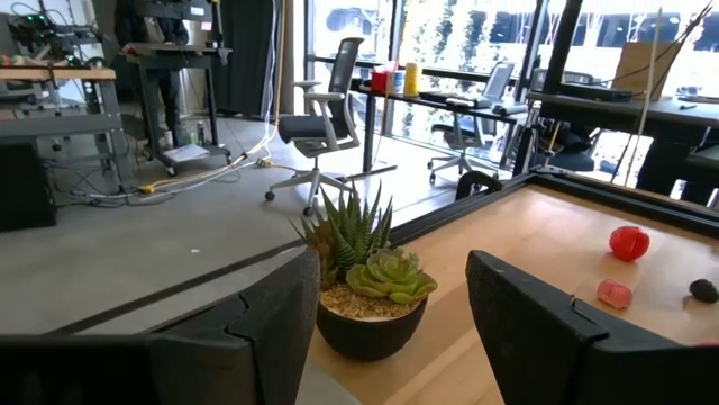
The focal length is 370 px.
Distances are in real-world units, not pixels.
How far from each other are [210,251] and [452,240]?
181.5 centimetres

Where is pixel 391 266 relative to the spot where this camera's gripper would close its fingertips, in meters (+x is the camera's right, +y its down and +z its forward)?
(0.014, 0.032, 0.200)

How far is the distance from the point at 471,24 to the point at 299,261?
151.54 inches

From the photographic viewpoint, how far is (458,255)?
0.489 meters

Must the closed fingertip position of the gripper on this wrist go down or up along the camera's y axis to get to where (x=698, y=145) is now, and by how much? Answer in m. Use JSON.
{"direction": "up", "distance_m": 0.151}

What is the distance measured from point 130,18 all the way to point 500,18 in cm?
313.9

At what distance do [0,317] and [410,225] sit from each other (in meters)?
1.911

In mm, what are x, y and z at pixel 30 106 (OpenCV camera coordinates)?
(-2221, -664, 2406)

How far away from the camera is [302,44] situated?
4.396 metres

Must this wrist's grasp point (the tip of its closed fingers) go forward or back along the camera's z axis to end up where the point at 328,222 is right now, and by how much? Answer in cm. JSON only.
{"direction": "forward", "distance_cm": 22.2}

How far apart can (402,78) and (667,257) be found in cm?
216.6

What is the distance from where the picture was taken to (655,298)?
42.3 centimetres

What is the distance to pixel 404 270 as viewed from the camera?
306 mm

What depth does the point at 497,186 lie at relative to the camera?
672 millimetres

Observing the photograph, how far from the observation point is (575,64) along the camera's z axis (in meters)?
2.872

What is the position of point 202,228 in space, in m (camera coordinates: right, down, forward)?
(-1.007, 0.146, 2.280)

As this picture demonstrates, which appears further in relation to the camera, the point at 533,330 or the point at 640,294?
the point at 640,294

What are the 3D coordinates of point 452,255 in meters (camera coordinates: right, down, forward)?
(0.120, 0.067, 0.487)

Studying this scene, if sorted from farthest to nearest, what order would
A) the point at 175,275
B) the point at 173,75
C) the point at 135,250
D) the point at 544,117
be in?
1. the point at 173,75
2. the point at 135,250
3. the point at 175,275
4. the point at 544,117

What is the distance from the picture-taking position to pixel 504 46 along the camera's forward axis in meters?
3.265

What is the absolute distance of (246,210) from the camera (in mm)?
2531

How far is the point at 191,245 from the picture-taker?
2091 millimetres

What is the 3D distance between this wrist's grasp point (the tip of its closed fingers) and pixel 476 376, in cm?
25.1

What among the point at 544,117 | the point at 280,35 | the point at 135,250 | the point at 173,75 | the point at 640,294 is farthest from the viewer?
the point at 280,35

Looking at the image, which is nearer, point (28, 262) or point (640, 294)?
point (640, 294)

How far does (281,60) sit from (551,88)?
3866 millimetres

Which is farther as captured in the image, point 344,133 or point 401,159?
point 401,159
